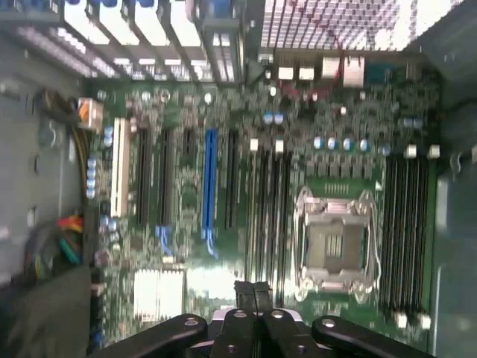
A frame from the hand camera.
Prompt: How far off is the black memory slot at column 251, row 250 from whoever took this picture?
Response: 0.270 m

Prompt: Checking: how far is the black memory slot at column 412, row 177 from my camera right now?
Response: 0.264 m

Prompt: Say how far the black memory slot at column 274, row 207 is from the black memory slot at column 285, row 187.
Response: 0.021 m

